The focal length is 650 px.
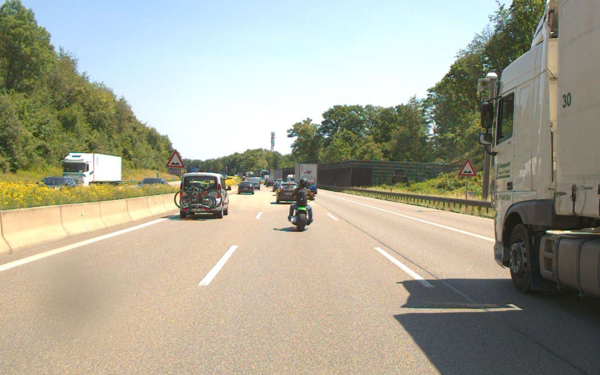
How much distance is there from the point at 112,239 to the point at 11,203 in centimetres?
301

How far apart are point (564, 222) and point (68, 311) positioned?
6087 mm

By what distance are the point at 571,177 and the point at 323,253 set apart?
7.16 meters

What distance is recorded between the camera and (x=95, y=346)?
20.1ft

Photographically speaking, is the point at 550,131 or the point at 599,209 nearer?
the point at 599,209

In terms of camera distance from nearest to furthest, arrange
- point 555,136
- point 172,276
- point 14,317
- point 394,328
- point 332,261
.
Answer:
point 394,328 < point 14,317 < point 555,136 < point 172,276 < point 332,261

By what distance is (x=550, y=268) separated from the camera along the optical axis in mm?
8361

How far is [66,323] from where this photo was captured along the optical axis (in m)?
7.17

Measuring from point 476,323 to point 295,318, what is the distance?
2029mm

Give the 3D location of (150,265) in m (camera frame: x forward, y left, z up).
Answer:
(12.04, 2.75, -1.36)

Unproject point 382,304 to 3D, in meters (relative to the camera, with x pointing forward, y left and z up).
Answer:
(8.38, -1.07, -1.43)

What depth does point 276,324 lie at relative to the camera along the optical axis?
7.18 m

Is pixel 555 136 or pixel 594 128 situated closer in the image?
pixel 594 128

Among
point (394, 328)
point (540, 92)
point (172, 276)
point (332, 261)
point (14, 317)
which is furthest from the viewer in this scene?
point (332, 261)

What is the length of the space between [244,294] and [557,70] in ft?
16.5

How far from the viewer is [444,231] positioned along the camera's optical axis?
71.9ft

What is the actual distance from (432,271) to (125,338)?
6560 millimetres

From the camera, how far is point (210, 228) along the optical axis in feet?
71.1

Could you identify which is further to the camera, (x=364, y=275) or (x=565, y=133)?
(x=364, y=275)

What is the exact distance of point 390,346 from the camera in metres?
6.25

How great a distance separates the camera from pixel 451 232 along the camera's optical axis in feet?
68.7

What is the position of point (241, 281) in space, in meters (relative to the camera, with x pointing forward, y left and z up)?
(10.17, 0.91, -1.40)

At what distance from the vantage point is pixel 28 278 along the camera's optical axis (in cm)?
1038
